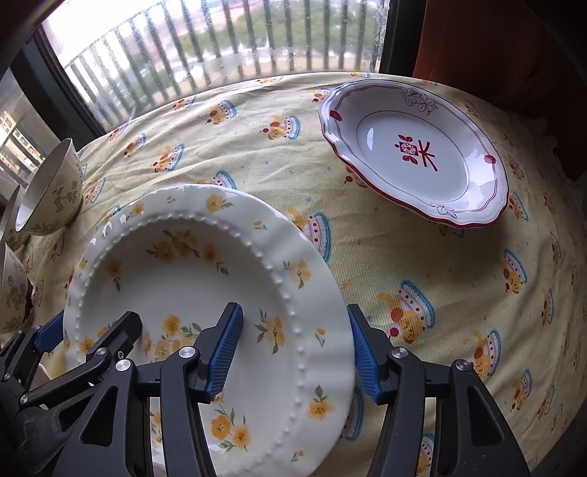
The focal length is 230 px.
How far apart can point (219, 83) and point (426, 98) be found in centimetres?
192.7

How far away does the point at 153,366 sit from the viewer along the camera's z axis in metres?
0.068

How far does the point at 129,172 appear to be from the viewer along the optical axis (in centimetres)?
18.9

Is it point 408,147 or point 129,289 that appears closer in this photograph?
point 129,289

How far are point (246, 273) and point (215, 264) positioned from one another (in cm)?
2.3

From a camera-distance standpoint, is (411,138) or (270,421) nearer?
(270,421)

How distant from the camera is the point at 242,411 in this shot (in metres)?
0.102

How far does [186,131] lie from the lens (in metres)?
0.200

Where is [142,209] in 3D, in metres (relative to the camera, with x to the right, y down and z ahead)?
(-0.100, -0.029, 0.127)

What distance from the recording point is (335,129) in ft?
0.470

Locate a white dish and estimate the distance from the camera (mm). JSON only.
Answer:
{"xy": [415, 154], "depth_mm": 163}

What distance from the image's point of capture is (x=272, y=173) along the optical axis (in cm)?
16.8

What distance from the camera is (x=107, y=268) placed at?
0.404 feet

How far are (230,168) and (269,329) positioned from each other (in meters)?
0.132

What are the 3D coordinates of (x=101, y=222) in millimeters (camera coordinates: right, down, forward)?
(-193, -30, 168)

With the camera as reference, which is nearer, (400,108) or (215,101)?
(400,108)

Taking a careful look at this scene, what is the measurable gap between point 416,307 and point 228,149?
0.193 m

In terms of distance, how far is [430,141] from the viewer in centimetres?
16.9
